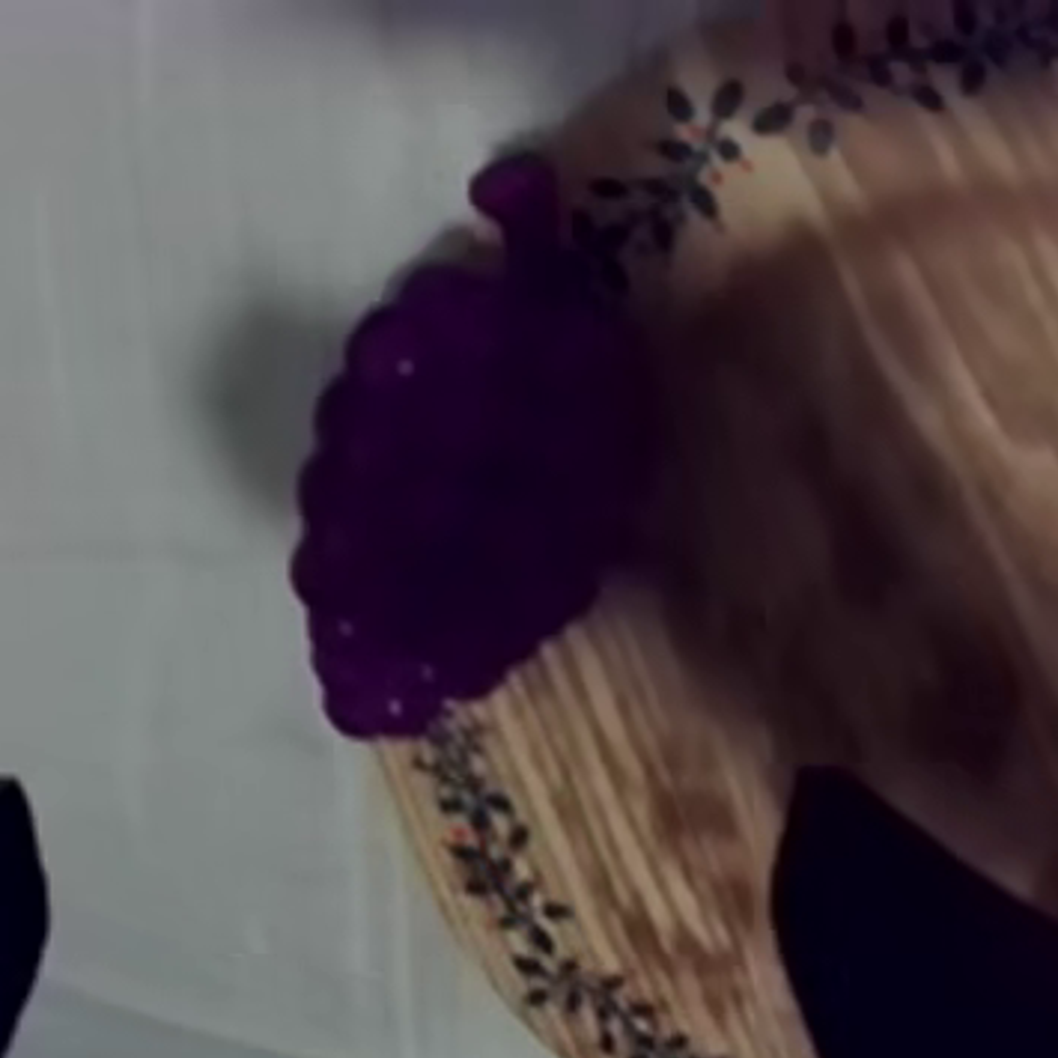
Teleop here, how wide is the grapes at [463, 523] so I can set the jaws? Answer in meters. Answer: 0.07 m
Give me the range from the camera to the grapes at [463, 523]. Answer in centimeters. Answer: 21 cm
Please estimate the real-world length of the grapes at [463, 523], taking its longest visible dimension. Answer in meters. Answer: 0.10 m
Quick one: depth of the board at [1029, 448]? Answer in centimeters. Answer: 22 cm
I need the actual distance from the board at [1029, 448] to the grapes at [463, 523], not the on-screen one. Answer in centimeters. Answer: 12 cm
